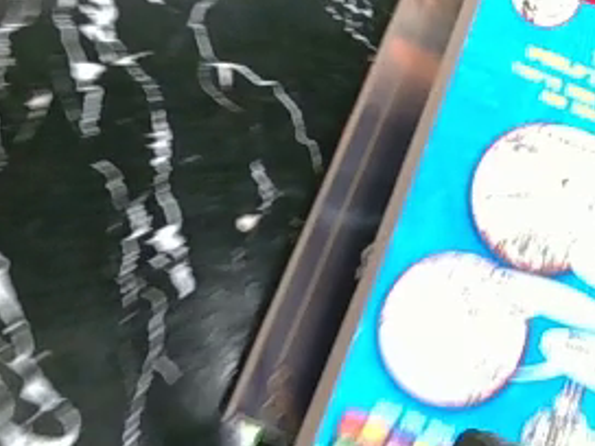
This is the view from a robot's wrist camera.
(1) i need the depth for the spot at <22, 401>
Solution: Around 29.6 cm.
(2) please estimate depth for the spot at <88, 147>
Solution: Around 31.8 cm.
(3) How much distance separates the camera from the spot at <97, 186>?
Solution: Around 31.6 cm.
